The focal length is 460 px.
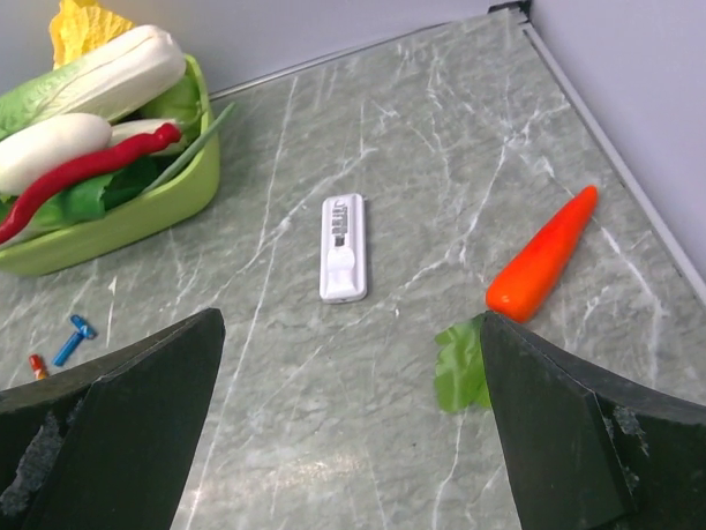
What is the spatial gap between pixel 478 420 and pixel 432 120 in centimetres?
36.9

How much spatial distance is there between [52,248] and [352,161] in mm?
377

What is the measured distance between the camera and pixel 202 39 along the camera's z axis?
0.654 metres

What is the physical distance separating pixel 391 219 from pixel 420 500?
0.285m

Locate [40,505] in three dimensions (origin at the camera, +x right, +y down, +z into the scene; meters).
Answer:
(-0.048, 0.037, 0.071)

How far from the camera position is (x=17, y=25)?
0.605 m

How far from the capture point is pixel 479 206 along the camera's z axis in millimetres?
495

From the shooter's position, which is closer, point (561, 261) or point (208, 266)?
point (561, 261)

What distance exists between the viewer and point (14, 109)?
0.514 metres

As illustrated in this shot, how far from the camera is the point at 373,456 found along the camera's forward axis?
395mm

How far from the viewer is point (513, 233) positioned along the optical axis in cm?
46.7

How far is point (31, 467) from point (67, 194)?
1.640 feet

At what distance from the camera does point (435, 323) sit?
44.1cm

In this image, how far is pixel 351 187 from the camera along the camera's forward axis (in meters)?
0.553

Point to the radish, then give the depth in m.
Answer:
(46, 151), 0.468 m

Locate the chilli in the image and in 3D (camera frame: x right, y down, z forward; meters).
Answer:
[80, 174], at (-0.287, -0.095, 0.480)

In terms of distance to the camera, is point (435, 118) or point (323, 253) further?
point (435, 118)

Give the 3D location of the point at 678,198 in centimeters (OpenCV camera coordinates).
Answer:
(31.5, -6.5, 42.7)

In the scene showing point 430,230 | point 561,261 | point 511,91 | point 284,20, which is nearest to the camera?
point 561,261
